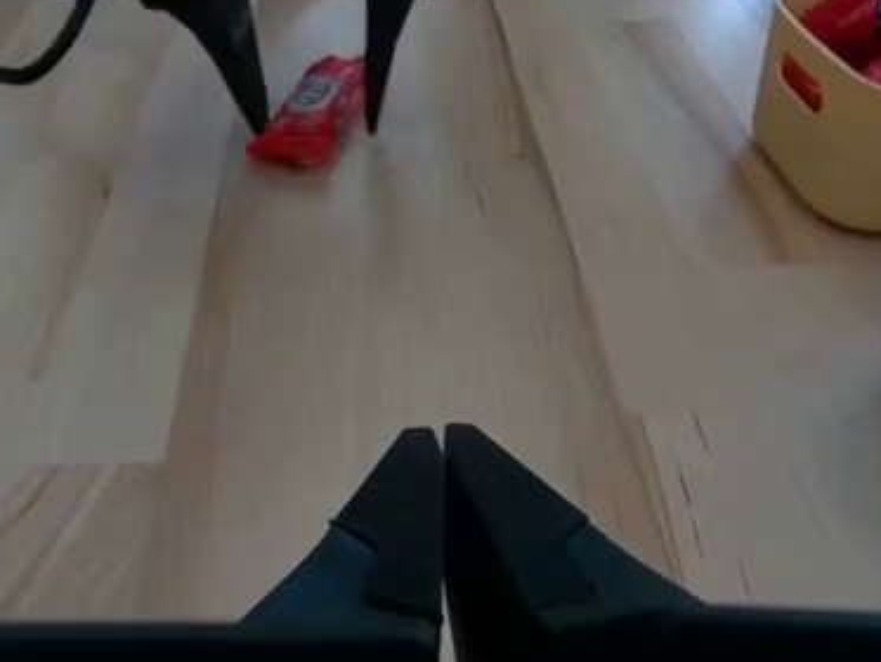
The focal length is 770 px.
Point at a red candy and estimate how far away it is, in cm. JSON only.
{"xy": [301, 140], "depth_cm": 32.8}
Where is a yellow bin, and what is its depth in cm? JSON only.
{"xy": [863, 154], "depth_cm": 26.1}
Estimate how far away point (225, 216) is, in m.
0.31
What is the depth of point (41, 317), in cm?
27.3
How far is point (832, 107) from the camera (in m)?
0.26
